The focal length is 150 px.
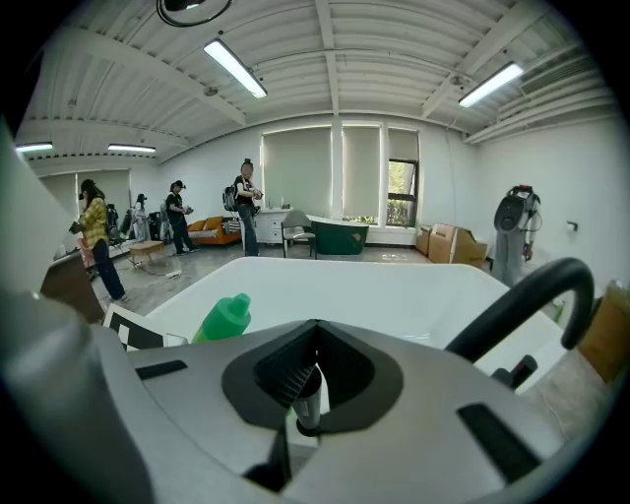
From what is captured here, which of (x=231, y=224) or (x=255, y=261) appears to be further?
(x=231, y=224)

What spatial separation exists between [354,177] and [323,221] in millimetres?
1290

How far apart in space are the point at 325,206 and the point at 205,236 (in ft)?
8.763

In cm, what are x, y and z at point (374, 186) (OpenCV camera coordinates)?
(116.5, -128.8, 278.5)

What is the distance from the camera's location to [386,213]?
9.249 ft

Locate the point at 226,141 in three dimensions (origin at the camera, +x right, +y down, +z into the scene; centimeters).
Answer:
(-215.2, -258.3, 274.5)

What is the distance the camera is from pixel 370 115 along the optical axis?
226.1 cm

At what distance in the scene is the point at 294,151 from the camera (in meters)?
2.759

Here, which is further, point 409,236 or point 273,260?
point 409,236

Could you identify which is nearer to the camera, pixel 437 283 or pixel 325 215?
pixel 437 283

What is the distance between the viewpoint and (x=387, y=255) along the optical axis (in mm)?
2491

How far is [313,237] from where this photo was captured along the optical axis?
2046 millimetres

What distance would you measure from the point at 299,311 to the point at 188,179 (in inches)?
189.56

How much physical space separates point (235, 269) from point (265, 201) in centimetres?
280.6

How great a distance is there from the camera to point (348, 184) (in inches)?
112.34

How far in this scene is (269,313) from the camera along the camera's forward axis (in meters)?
0.655

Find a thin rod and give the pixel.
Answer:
(307,394)

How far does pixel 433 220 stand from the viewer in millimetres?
2610
